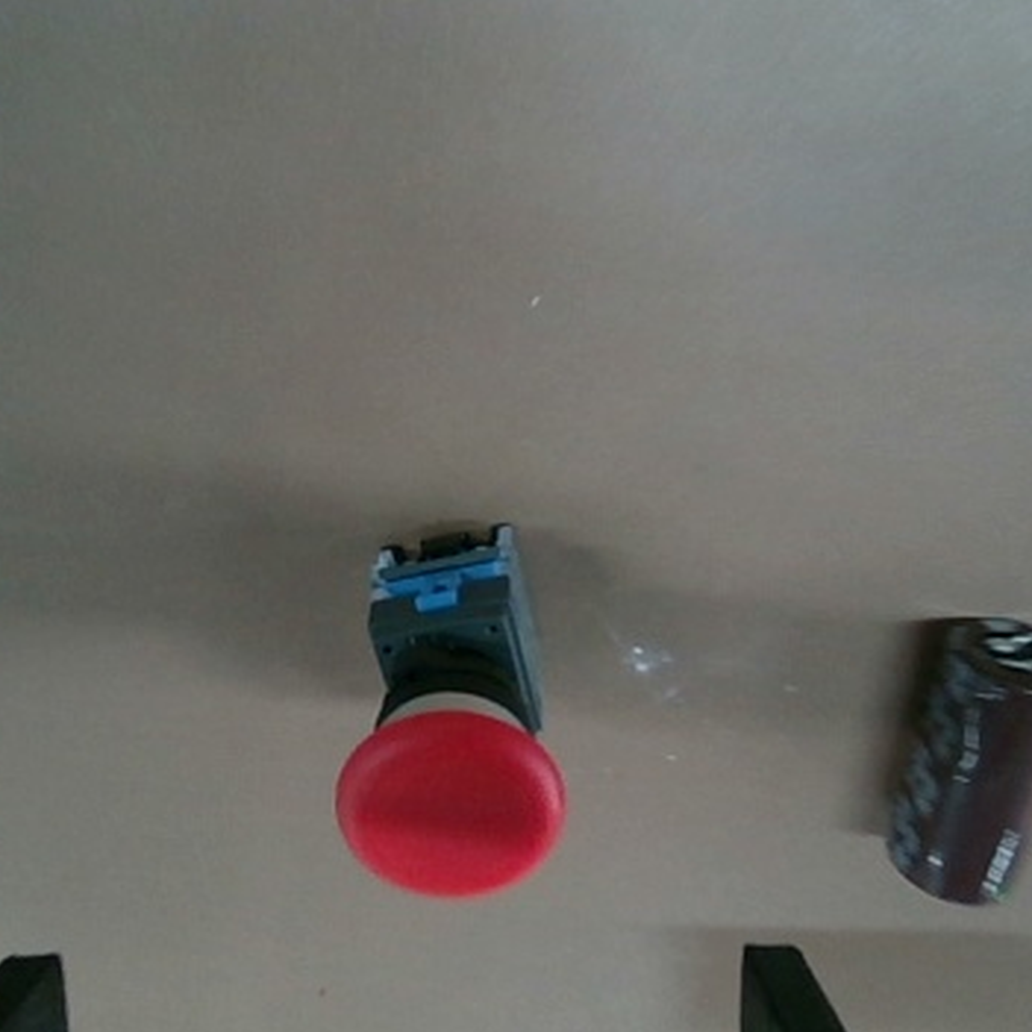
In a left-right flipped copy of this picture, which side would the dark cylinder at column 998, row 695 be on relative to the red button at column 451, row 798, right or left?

Left

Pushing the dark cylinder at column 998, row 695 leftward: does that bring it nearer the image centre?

Yes

